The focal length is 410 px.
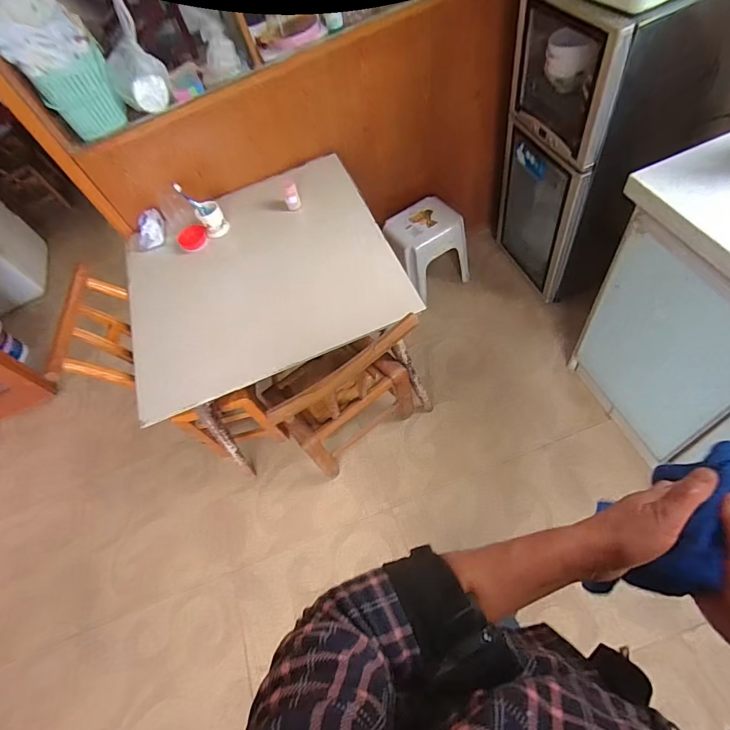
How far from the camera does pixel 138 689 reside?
117.5 cm

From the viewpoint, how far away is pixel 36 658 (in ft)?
4.169

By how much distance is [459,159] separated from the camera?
5.289 ft

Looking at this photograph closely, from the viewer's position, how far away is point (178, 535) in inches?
56.56

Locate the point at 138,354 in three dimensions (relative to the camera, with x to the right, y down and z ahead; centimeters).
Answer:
(-63.9, -2.3, 114.3)

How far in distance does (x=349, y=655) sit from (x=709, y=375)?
3.394ft

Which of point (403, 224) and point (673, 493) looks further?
point (403, 224)

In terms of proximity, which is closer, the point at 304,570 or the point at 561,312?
the point at 304,570

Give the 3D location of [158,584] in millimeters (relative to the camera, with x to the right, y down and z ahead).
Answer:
(-724, 772, 1348)

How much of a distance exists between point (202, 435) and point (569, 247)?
1.402 m

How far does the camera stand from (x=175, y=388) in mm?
1141

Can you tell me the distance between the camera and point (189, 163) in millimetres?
1308

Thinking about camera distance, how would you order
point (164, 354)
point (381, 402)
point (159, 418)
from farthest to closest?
1. point (381, 402)
2. point (164, 354)
3. point (159, 418)

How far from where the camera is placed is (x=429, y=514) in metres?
1.326

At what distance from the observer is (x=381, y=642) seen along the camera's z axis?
304 mm

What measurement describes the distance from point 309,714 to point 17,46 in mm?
1420

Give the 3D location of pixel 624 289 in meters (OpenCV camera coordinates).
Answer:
(0.660, -0.184, 1.077)

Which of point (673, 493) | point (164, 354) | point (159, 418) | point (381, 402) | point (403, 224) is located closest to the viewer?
point (673, 493)

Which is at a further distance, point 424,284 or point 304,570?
point 424,284

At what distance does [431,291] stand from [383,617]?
155.1 centimetres

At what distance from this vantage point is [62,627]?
1.306m

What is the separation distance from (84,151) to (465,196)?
1.315m

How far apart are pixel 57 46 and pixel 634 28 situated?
1.286 metres
